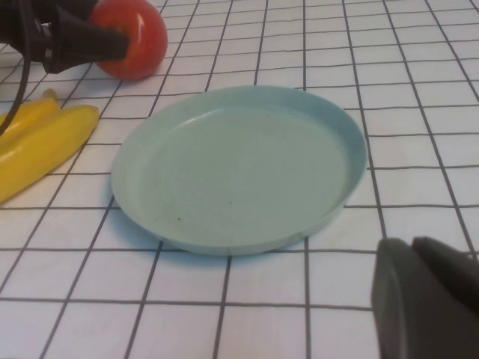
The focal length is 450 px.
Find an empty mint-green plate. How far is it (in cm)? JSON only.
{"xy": [329, 127], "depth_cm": 37.3}
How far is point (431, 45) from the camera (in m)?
0.480
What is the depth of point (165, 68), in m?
0.501
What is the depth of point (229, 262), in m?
0.290
